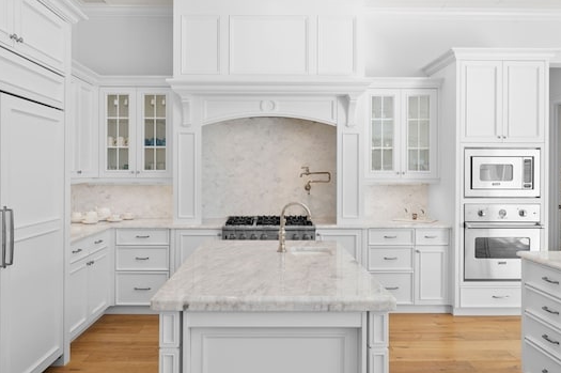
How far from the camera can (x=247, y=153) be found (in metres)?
5.09

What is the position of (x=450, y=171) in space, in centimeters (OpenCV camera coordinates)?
(169, -15, 457)

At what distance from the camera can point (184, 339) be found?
1925mm

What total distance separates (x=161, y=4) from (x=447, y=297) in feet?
13.9

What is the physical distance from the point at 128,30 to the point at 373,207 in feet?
11.0

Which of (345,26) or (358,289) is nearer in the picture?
(358,289)

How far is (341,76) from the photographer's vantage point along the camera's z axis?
4.43 m

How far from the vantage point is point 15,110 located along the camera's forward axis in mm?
2586

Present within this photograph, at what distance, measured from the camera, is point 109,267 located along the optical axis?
14.6ft

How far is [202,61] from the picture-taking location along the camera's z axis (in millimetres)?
4392

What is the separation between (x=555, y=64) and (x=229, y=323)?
499cm

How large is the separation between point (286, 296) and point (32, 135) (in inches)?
76.2

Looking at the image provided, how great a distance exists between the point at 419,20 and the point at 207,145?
2.74 m

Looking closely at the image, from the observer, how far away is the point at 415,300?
462cm

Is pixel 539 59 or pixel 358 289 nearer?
pixel 358 289

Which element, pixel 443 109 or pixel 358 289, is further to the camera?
pixel 443 109

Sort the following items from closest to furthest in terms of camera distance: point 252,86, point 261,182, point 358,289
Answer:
point 358,289 → point 252,86 → point 261,182

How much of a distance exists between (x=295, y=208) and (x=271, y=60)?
1647 mm

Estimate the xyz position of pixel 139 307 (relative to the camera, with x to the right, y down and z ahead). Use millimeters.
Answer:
(-1389, 1187, 4530)

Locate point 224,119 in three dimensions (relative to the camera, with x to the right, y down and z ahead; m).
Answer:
(-0.55, -0.67, 4.54)

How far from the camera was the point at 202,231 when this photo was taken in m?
4.43

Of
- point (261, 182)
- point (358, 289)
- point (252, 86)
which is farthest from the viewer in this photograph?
point (261, 182)

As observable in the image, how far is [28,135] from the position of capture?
2736 millimetres
